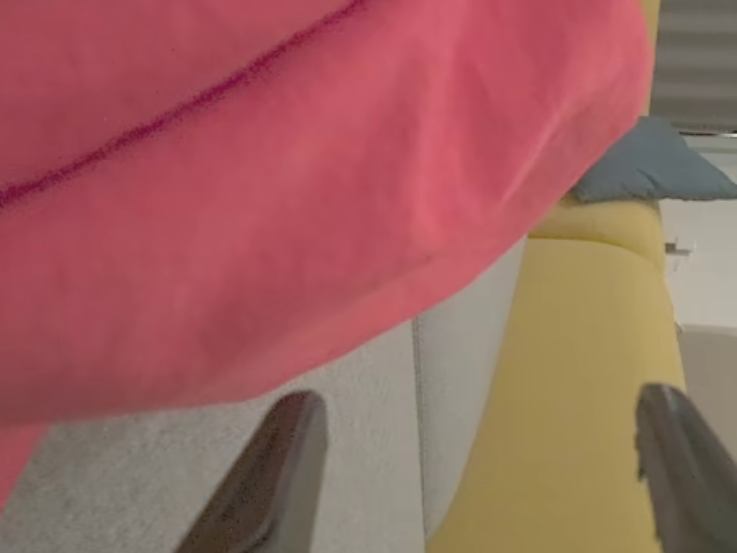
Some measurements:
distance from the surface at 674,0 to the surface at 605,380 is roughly 277 cm
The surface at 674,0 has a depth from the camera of 343 cm.
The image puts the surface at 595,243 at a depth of 171 cm.
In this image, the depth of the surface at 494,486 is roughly 99 cm.
